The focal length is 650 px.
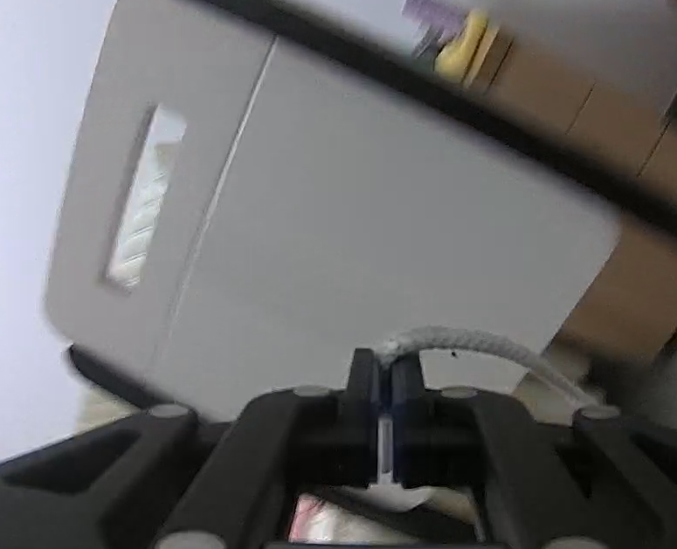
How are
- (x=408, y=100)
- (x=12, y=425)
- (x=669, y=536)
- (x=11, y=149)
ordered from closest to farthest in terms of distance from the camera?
(x=669, y=536) < (x=408, y=100) < (x=11, y=149) < (x=12, y=425)

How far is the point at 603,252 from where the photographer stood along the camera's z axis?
14.59 inches

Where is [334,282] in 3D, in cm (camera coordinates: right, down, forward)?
(-0.3, 0.5, 42.0)

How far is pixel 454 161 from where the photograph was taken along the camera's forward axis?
366 mm

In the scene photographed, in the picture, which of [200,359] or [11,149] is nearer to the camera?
[200,359]

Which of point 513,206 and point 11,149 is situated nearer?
point 513,206

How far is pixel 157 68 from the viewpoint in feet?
1.241

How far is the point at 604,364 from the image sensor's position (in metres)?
1.208

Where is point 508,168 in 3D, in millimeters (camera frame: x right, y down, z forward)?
(97, -60, 360)

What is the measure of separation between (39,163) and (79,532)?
161.2 centimetres

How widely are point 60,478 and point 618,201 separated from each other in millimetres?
344

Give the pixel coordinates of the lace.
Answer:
[486,346]

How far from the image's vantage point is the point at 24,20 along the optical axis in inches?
52.07

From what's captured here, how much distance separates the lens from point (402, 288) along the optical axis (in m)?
0.411

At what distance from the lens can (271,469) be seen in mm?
77

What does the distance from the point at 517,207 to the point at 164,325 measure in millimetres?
265

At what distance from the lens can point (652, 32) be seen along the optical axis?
124.0 centimetres

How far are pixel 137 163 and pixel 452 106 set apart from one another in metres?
0.214
